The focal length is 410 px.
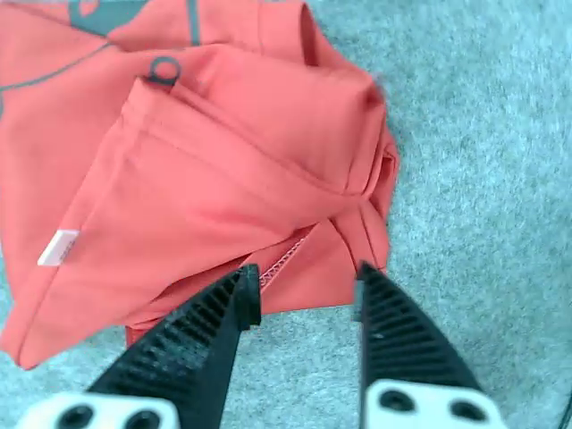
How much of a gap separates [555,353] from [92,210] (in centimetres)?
26.9

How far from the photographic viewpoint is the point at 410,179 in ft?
0.694

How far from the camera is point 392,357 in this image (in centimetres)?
8.7

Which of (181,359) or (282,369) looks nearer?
(181,359)

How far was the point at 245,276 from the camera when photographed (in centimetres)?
12.0

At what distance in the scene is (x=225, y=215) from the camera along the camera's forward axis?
189 mm

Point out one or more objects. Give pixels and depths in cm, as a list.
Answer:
- small white label (57, 248): 18.8 cm

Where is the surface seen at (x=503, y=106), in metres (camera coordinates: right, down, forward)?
(0.118, -0.053, 0.211)

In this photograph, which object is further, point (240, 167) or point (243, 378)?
point (243, 378)

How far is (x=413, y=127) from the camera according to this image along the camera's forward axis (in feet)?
0.678

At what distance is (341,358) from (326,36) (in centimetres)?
16.8

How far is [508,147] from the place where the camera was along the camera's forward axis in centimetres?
21.5

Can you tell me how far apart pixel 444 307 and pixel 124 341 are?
0.566ft

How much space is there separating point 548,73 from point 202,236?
0.195 metres

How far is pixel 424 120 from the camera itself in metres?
0.207

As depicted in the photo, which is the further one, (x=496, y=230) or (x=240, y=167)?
(x=496, y=230)

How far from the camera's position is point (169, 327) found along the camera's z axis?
9.8 cm

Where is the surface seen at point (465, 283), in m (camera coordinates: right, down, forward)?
(0.105, 0.040, 0.225)
